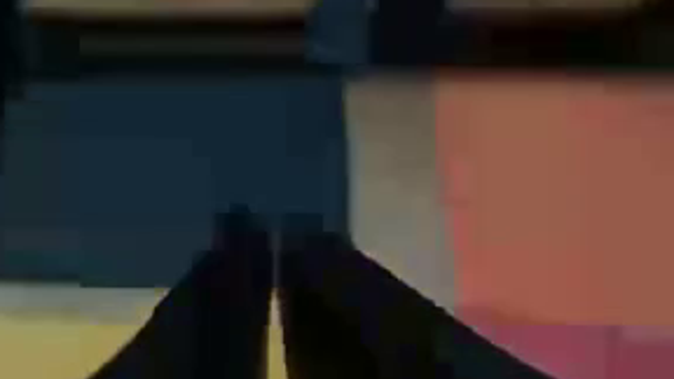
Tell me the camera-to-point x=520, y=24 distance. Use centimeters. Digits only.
78.3
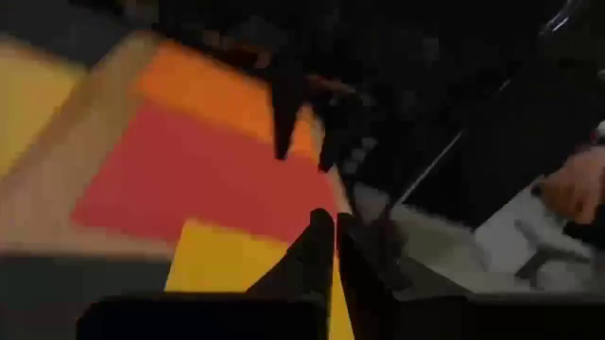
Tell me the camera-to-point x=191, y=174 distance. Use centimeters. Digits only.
36.8
